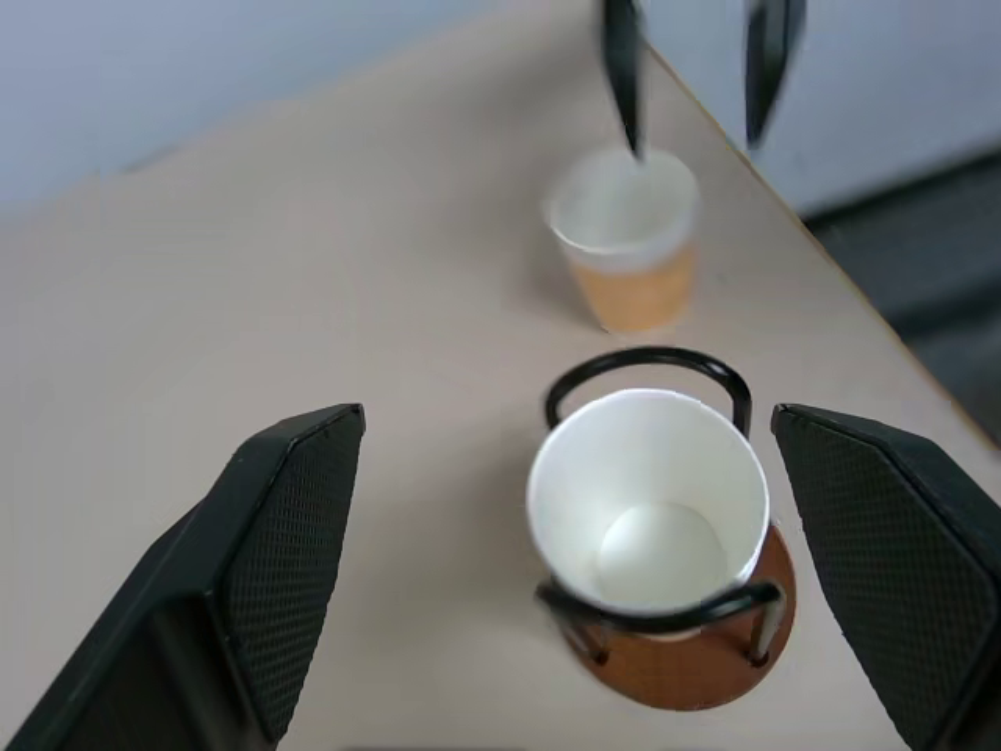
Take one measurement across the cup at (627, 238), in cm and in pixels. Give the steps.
Physical span: about 6.7 cm
Endpoints: (570, 267), (699, 203)
Span in the image = sqrt((699 - 570)^2 + (267 - 203)^2) = 144 px
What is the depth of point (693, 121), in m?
0.43
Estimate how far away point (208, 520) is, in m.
0.07
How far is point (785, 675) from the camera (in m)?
0.25
